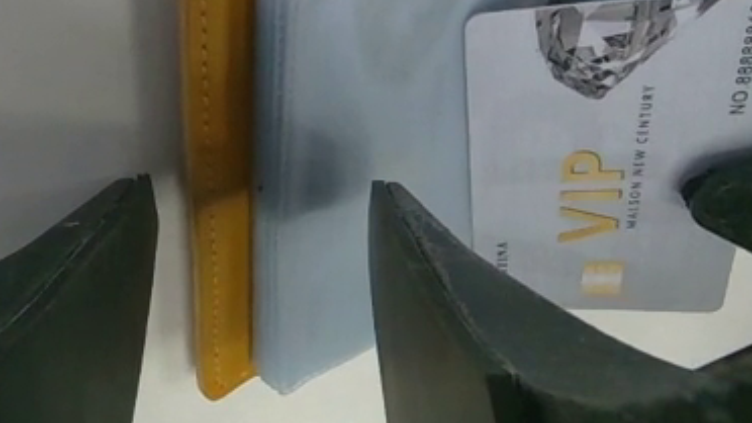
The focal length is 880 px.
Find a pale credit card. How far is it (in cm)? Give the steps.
Pixel: (613, 148)
Endpoints: (470, 148), (750, 148)
Apparent size = 750 - 470 = 280 px
Physical size ≈ 5.5 cm
Distance = focal length · physical size / apparent size = 880 · 5.5 / 280 = 17.3 cm
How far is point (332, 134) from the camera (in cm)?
14.9
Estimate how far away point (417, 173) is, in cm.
16.7
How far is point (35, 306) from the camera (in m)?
0.088
